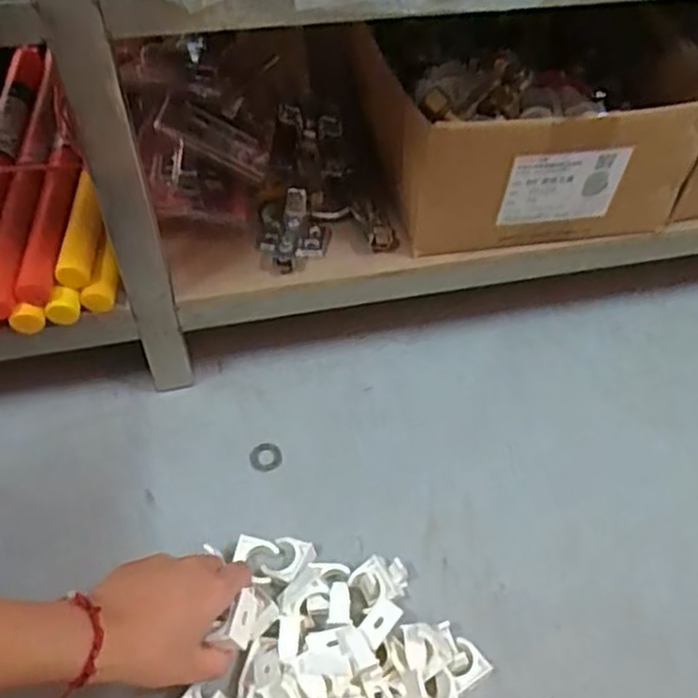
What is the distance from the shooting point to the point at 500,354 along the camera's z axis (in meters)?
0.639

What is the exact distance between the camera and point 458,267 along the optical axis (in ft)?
1.887

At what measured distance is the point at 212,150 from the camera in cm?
56.6

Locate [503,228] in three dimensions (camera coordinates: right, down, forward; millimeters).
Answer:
(120, -93, 558)

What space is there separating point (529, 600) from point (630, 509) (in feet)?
0.355

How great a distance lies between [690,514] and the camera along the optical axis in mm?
546

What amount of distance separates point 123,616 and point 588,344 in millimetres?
447

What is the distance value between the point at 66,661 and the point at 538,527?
1.128 feet

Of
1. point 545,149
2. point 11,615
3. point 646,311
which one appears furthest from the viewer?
point 646,311

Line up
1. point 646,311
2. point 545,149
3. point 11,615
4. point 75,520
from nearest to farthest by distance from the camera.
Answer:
point 11,615
point 545,149
point 75,520
point 646,311

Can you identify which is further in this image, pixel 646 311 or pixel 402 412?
pixel 646 311

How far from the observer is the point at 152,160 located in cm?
57.6

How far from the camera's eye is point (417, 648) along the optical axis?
18.30 inches

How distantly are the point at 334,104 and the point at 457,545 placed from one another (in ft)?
1.311

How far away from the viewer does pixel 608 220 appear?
1.852ft

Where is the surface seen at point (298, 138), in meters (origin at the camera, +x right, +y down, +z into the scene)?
(-0.040, -0.164, 0.570)

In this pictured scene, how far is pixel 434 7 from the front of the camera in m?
0.381

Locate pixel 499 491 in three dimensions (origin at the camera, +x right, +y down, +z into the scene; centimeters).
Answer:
(11.7, 11.1, 56.4)

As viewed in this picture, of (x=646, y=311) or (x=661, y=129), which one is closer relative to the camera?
(x=661, y=129)

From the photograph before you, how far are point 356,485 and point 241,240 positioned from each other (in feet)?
0.691

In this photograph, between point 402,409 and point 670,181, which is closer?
point 670,181

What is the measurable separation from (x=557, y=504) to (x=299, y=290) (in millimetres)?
258

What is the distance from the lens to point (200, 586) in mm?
422
